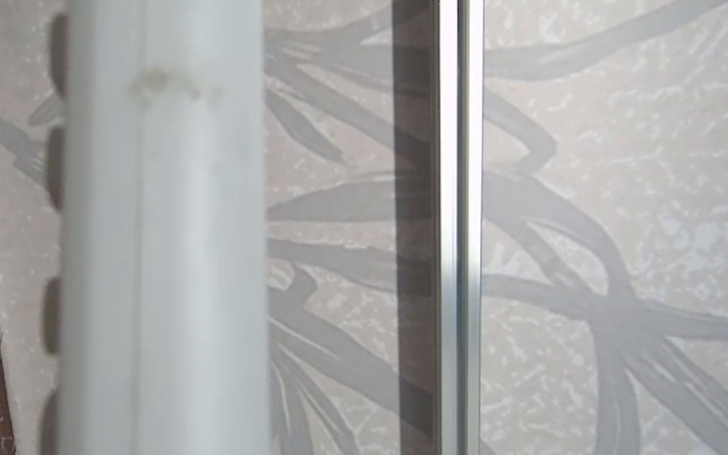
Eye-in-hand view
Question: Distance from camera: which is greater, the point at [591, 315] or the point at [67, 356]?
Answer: the point at [591, 315]

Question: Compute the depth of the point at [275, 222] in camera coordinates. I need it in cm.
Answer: 53.5 centimeters

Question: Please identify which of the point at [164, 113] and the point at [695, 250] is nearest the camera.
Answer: the point at [164, 113]

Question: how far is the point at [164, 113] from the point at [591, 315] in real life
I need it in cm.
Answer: 56.0 centimeters

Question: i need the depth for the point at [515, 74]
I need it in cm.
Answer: 53.1 centimeters

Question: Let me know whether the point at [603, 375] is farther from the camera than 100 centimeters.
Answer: no

